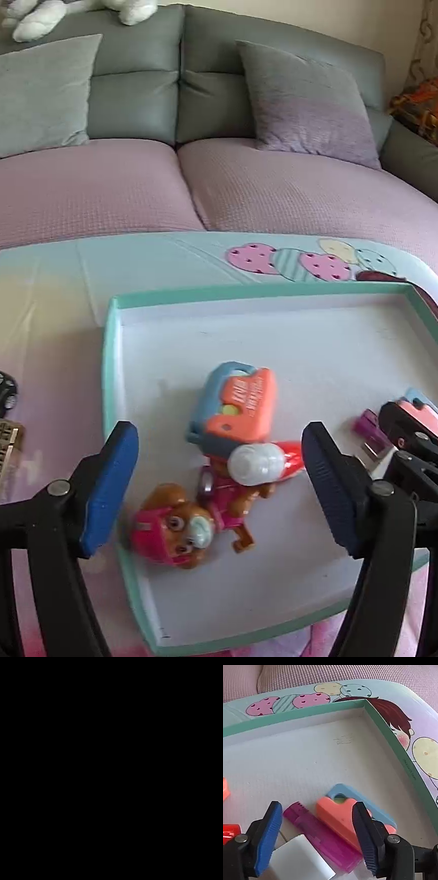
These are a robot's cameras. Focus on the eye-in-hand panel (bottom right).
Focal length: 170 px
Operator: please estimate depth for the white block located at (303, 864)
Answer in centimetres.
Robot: About 11.3 centimetres
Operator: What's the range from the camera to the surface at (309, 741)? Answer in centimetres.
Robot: About 21.1 centimetres
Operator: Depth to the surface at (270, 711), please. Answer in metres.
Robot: About 0.255 metres
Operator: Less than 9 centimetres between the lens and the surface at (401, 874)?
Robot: Yes
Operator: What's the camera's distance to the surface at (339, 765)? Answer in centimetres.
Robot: About 19.3 centimetres
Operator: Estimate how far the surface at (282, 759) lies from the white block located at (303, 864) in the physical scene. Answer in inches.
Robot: About 4.8 inches
